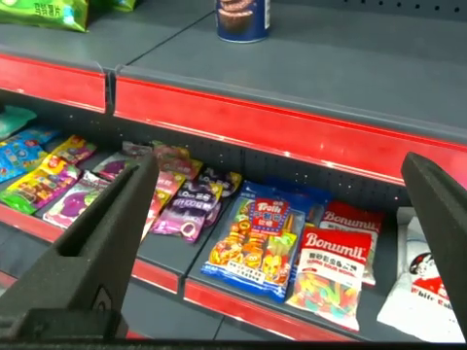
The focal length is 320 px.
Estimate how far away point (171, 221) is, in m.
0.684
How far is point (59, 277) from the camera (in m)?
0.072
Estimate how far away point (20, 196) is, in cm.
73.8
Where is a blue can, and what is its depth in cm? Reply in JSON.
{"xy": [242, 15], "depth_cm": 34.6}
